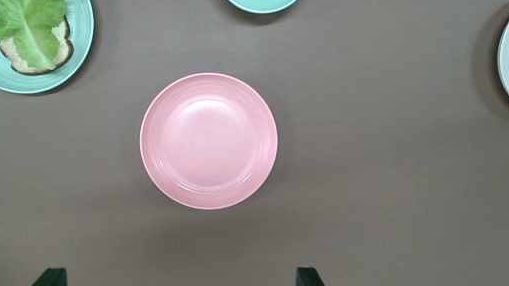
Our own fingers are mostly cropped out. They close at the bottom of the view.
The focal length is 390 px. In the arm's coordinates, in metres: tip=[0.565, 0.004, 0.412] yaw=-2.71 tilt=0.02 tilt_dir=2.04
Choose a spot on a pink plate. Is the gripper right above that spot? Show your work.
Pink plate: pixel (209, 140)
Going straight down, the gripper lands at: (200, 141)
Error right in the image: about 0.014 m
Error up in the image: about 0.001 m
Image right, in the arm's axes = (cos(yaw), sin(yaw)) = (cos(-2.71), sin(-2.71)) = (-0.908, -0.418)
Image up, in the arm's axes = (-sin(yaw), cos(yaw)) = (0.418, -0.908)
Move = error right * image right + error up * image up = 0.014 * (-0.908, -0.418) + 0.001 * (0.418, -0.908) = (-0.012, -0.007) m
Goal = tip + move = (0.565, 0.004) + (-0.012, -0.007) = (0.553, -0.003) m
Length of the move = sqrt((-0.012)^2 + (-0.007)^2) = 0.014 m
Lined up (within 0.02 m)? 0.014 < 0.02, so yes
